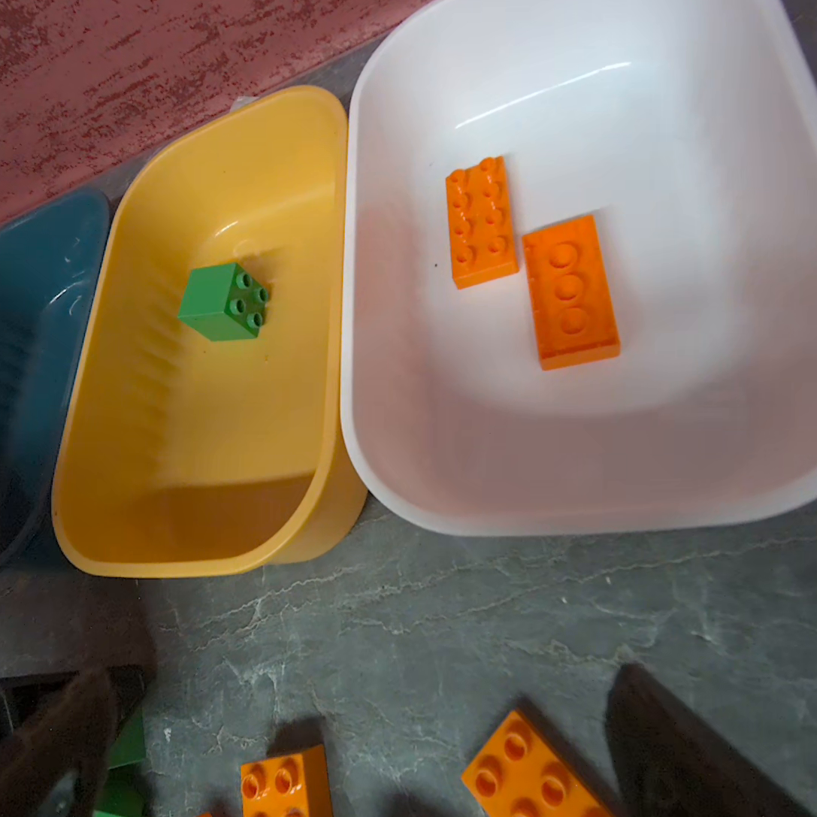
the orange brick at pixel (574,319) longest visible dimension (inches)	2.5
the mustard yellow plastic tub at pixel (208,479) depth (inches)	11.7
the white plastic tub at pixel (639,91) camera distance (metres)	0.252
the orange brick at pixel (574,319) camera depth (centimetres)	22.0
